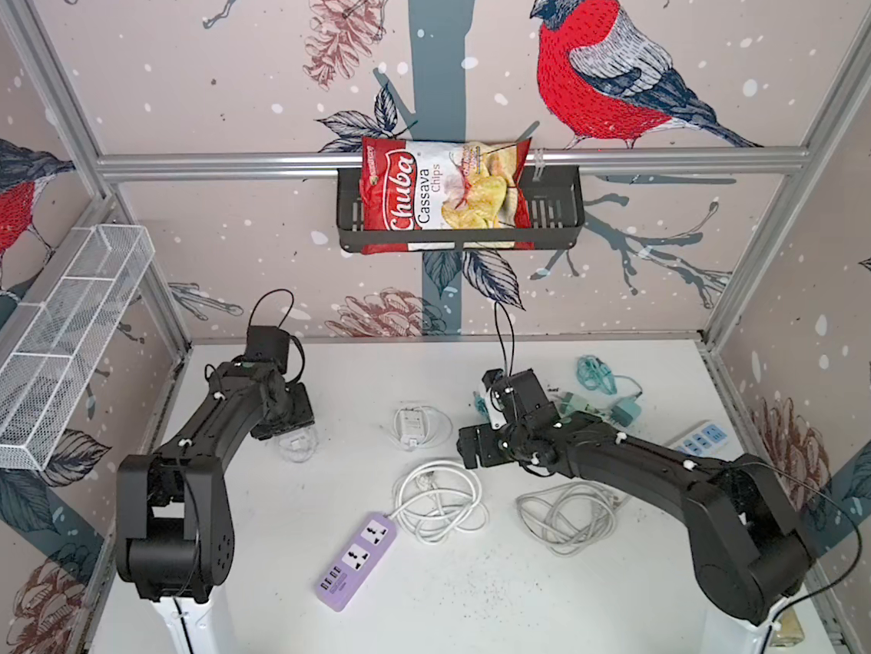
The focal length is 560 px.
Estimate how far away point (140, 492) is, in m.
0.520
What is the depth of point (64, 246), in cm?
88.4
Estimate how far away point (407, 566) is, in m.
0.906
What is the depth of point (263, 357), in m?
0.787
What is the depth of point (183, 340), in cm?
126.4
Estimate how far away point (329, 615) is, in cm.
86.5
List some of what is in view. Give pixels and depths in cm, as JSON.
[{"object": "purple power strip", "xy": [356, 564], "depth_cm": 88.0}, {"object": "white wire mesh basket", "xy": [28, 405], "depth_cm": 73.0}]
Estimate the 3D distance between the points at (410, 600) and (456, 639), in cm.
9.1
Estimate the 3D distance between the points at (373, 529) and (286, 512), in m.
0.165
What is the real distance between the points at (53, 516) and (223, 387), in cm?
42.6
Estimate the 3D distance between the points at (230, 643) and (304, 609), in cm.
27.6
